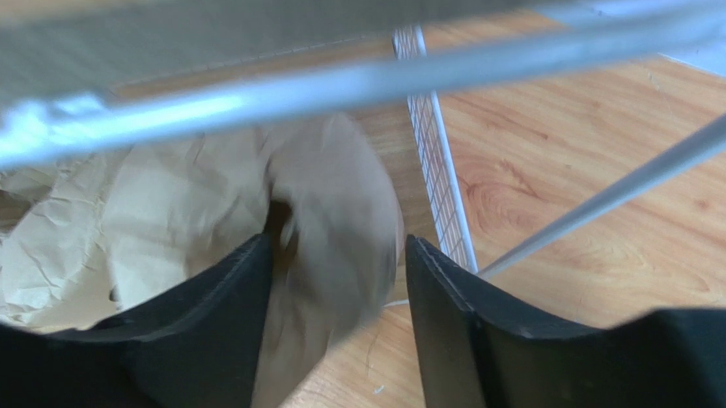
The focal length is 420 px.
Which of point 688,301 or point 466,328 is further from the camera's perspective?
point 688,301

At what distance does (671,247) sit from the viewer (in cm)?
27.1

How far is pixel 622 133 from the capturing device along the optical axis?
29.4cm

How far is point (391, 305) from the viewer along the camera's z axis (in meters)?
0.264

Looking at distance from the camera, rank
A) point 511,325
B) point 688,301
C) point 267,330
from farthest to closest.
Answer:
point 688,301
point 267,330
point 511,325

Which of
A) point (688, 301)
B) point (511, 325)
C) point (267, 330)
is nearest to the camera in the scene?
point (511, 325)

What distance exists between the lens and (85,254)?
0.511ft

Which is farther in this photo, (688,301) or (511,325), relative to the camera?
(688,301)

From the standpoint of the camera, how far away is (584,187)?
0.284 metres

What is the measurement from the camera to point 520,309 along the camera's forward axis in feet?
0.282

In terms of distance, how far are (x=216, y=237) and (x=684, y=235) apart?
28.3 cm

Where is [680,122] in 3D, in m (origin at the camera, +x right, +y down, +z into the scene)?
(0.216, -0.056, 0.295)

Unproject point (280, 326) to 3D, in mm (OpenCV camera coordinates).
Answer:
(-29, 43, 146)

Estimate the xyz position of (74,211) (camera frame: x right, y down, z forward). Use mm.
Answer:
(-114, 3, 158)

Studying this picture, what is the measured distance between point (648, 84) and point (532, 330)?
30.9 cm

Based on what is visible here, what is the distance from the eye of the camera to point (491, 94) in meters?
0.306

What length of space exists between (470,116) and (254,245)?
0.217m

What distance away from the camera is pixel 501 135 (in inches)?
11.69

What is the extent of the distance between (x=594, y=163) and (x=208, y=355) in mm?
283

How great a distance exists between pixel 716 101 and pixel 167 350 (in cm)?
37.1

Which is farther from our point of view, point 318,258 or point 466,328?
point 318,258

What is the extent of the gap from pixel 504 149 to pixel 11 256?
0.278 meters

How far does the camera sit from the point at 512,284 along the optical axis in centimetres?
26.7
